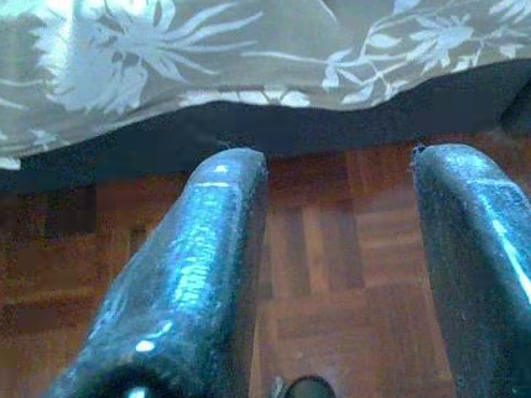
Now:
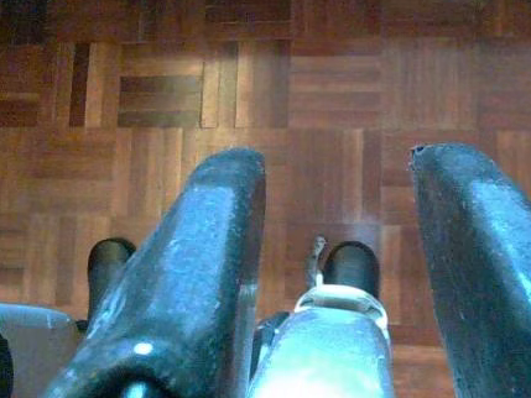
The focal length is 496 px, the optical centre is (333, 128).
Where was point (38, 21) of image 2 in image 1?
[90, 210]
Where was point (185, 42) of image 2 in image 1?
hidden
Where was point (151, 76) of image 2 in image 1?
hidden
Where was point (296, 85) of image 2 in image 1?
[365, 243]
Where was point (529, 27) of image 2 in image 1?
out of view
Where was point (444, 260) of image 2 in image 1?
on the gripper
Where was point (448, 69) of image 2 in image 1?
hidden
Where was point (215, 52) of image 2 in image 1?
[279, 220]
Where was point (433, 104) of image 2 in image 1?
hidden
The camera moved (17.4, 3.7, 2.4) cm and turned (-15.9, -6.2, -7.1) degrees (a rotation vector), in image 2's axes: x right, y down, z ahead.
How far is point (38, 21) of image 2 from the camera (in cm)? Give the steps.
Match in image 1: (90, 210)
Lens distortion: small
Without the rotation = (90, 210) rotated by (15.9, 6.2, 7.1) degrees = (154, 45)
Shift in x = 154 - 38 = 116 px
Pixels from centre = 154 - 333 = -179 px
Depth = (focal length * move right - pixels from centre * move ahead) / shift = (496 * 17.4 - (-179) * 2.4) / 116 = (8630.4 - (-429.6)) / 116 = 9060 / 116 = 78.1 cm
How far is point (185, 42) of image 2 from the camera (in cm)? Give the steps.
Match in image 1: hidden, so can't triangulate
Depth by eye ≈ 74.9 cm
